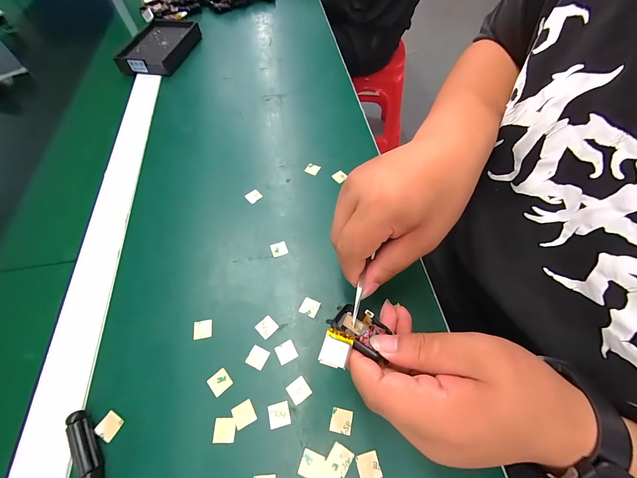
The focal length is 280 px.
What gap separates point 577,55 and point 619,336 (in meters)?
0.19

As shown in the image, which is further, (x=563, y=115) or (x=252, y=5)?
(x=252, y=5)

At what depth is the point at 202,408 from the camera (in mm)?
219

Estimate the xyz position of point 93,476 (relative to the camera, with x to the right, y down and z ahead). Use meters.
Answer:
(-0.151, 0.159, 0.191)

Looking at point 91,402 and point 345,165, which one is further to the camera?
point 345,165

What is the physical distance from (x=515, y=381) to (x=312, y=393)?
139 millimetres

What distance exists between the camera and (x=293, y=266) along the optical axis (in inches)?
11.05

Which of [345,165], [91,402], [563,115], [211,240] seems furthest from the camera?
[345,165]

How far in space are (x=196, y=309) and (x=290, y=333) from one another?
9.0 cm

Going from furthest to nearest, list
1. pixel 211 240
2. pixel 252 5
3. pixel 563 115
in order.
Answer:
pixel 252 5 → pixel 211 240 → pixel 563 115

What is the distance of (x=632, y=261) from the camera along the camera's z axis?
6.84 inches

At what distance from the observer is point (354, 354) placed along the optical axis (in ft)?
0.62

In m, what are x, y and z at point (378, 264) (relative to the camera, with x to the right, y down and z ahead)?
(0.045, 0.019, 0.213)

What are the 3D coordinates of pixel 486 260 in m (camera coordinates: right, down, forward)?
(0.166, 0.021, 0.281)

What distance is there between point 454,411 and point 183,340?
0.21 metres

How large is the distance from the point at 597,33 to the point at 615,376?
22.3 cm

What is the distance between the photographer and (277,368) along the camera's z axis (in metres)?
0.23

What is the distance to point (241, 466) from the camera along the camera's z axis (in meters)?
0.20

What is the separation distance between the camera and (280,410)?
0.22m

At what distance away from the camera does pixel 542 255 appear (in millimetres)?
235

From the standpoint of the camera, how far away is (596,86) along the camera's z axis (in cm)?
17.9

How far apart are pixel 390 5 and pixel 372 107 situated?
2.193 ft
